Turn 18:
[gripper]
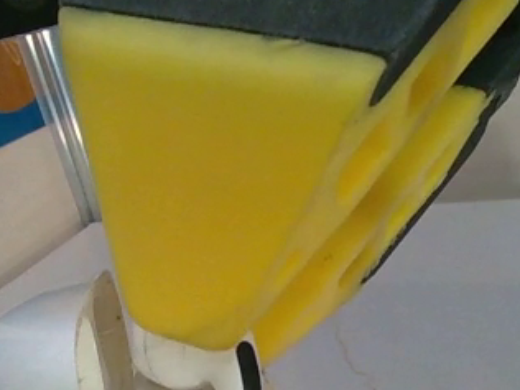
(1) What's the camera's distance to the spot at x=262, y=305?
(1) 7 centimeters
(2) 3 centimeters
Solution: 1
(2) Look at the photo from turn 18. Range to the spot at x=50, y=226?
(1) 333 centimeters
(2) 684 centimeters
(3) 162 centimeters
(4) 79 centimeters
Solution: 4
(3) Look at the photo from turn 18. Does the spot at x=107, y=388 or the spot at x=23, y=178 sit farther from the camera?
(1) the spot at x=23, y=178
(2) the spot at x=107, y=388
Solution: 1
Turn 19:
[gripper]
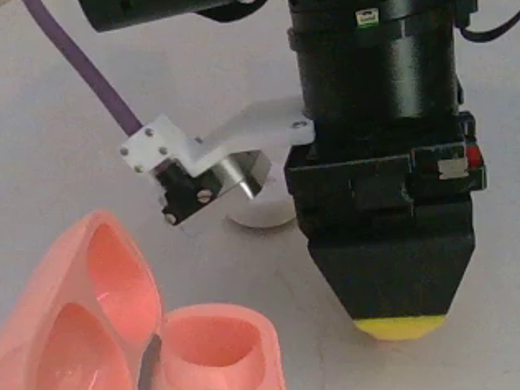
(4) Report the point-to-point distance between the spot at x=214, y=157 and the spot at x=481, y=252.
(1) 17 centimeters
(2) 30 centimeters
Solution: 1
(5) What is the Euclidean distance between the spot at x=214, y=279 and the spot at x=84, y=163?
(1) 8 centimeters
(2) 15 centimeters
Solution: 2
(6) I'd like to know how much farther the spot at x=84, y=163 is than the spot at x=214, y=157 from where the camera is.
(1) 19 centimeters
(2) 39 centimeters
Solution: 1
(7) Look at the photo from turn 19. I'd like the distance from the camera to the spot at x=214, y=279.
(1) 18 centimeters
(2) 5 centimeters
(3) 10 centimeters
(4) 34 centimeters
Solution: 4
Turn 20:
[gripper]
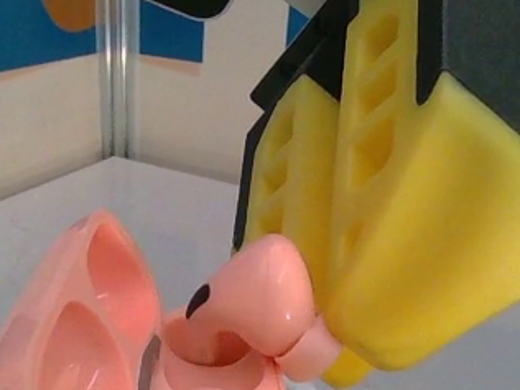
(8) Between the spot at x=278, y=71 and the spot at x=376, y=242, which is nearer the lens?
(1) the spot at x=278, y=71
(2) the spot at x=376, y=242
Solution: 2
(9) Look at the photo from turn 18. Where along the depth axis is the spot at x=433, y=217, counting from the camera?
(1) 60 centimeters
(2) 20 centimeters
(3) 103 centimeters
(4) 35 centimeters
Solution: 1
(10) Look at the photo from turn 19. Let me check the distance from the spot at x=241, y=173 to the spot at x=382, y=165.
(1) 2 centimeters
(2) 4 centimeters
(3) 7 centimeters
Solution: 3
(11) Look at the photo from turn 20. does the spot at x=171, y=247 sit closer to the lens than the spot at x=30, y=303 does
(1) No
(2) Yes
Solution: 1
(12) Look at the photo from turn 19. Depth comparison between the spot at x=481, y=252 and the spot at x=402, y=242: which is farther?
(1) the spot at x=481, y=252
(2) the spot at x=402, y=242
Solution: 1
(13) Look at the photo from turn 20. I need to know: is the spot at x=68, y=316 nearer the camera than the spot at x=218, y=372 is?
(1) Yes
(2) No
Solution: 1
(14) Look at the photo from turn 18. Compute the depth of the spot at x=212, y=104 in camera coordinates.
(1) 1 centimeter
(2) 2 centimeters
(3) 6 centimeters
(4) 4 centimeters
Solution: 3
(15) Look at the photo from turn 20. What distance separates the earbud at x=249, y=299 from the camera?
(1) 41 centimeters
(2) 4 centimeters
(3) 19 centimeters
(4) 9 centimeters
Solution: 4
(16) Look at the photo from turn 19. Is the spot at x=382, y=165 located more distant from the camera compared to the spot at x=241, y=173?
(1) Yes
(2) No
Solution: 2
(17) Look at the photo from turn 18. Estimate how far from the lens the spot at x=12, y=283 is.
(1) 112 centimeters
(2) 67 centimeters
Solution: 2
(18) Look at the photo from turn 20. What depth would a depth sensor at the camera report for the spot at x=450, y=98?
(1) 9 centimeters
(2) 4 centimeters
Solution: 1
